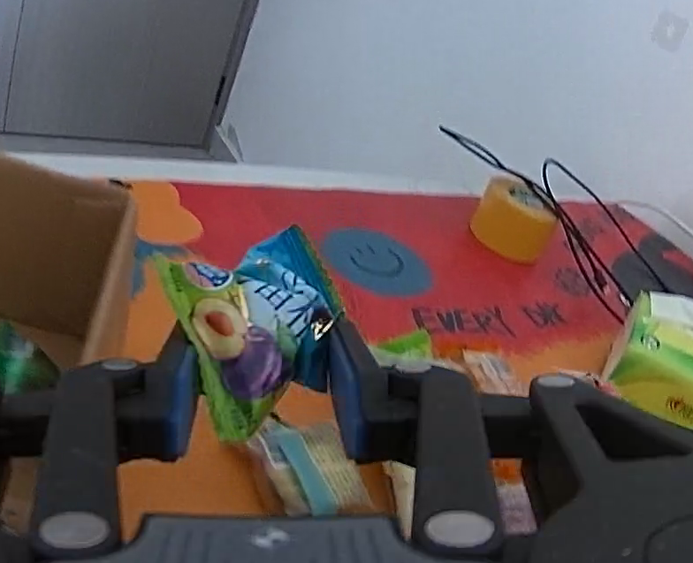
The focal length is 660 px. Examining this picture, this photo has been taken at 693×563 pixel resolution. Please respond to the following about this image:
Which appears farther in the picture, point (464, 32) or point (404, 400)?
point (464, 32)

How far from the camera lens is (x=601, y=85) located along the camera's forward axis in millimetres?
968

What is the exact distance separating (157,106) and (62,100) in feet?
1.05

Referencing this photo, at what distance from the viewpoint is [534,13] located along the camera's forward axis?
1063mm

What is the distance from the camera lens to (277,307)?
0.479 ft

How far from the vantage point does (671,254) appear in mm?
816

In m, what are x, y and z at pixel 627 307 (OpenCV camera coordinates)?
(0.284, 0.033, 0.624)

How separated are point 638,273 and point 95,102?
171.3cm

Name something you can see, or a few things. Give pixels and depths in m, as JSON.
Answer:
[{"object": "bench", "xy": [453, 227], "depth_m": 0.635}, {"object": "green fruit-candy packet", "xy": [240, 351], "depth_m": 0.135}]

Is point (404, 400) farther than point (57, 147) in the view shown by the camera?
No

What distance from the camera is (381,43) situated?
4.674ft

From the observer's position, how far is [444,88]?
1271 mm

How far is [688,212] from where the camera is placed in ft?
2.82

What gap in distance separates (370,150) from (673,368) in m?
1.11

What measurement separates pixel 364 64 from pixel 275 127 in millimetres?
444

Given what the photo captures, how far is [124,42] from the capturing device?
1.81 meters

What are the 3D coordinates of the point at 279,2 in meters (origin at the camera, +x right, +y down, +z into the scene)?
(-0.186, -0.814, 1.799)

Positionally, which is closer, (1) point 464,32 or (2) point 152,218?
(2) point 152,218
